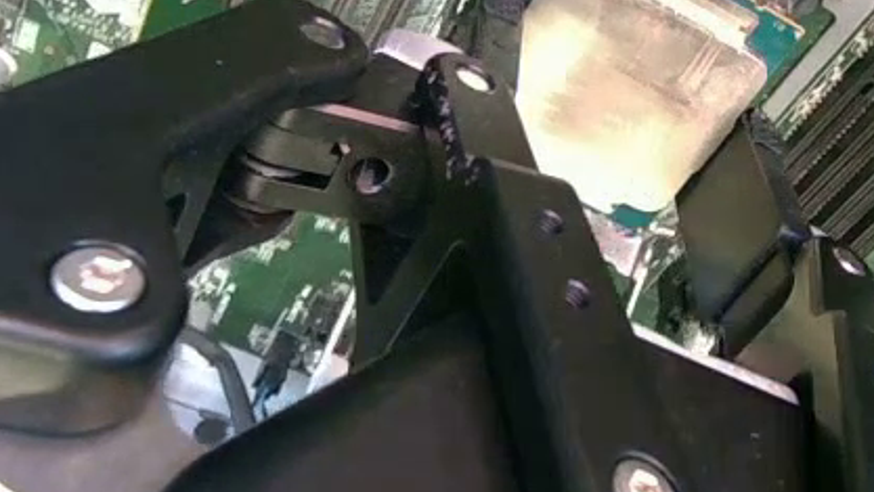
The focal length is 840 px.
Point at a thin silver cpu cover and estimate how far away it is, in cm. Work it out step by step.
Location: (638, 68)
Edge pixels: (524, 27), (722, 136)
Apparent span = √((722 − 524)² + (136 − 27)²) = 226 px
Actual span ≈ 4.1 cm
Distance from the camera = focal length × actual span / apparent span = 840 × 4.1 / 226 = 15.2 cm
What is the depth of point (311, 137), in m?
0.100
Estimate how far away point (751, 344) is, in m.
0.117
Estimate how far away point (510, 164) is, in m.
0.093
